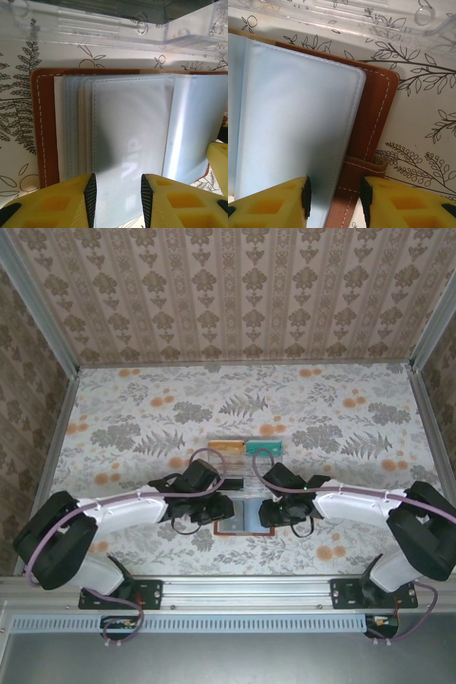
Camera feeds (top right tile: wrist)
(1) Find the depth of the pale sleeve @ <300, 123>. Answer in centimetres.
Solution: Around 8.5 cm.
(2) Say whether the surface at <317, 189> is located less than 22 cm from the camera that shot this. (Y/N)
Solution: Y
(3) What depth would a depth sensor at the camera report for the surface at <426, 64>? Answer in centimetres.
Solution: About 7.8 cm from the camera.
(4) what is distance of the surface at <254, 28> to the camera
Answer in centimetres.
Solution: I'd estimate 9.3 cm.
(5) camera to the surface at <343, 210> distance pls
Answer in centimetres.
Solution: 9.8 cm.
